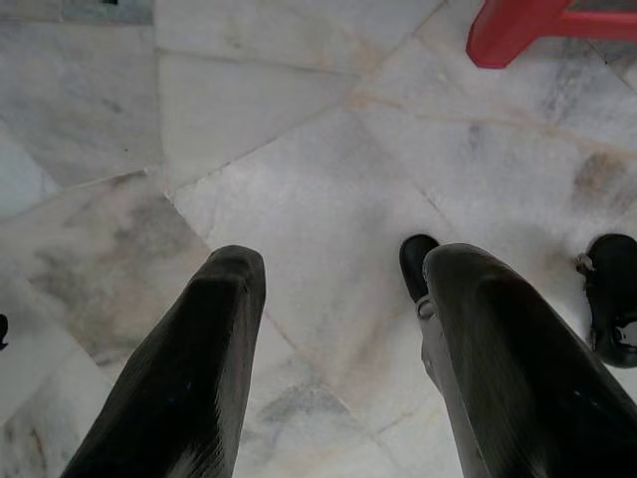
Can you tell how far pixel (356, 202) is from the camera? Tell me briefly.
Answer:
The camera is separated from pixel (356, 202) by 64.6 centimeters.
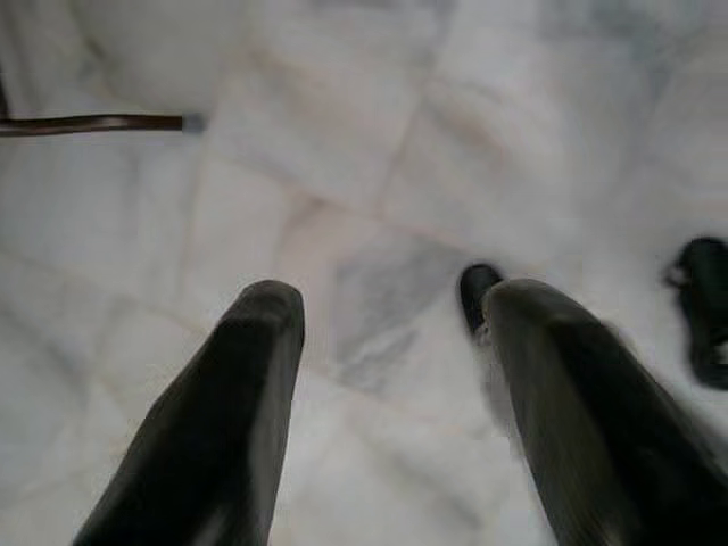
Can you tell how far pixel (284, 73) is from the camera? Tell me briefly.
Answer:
The camera is separated from pixel (284, 73) by 65.2 centimeters.
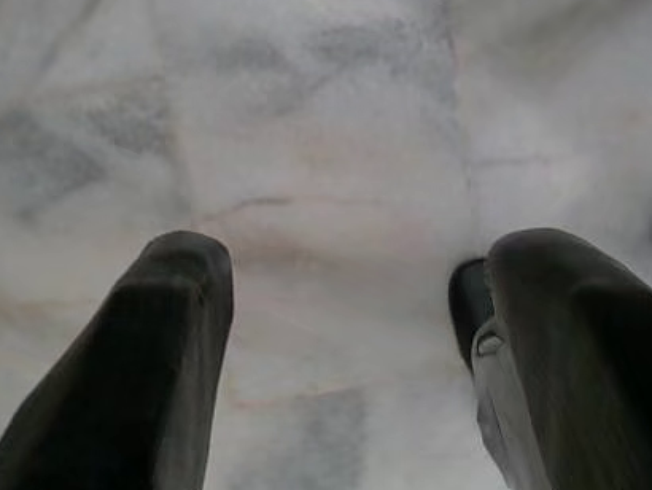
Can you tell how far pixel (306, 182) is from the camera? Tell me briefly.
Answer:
The camera is separated from pixel (306, 182) by 64.0 centimeters.
